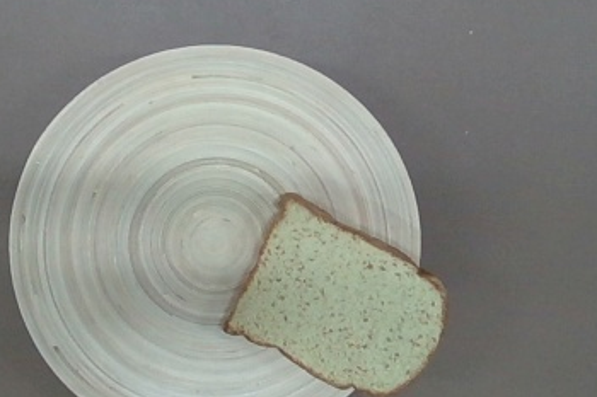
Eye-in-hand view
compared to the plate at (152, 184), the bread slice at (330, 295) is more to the right in this shot.
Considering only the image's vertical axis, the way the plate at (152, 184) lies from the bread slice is up.
